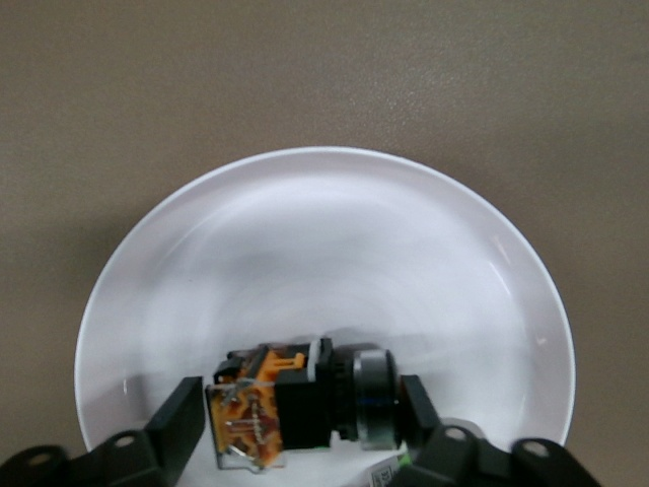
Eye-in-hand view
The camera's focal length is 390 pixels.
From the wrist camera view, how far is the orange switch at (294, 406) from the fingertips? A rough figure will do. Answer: 3 cm
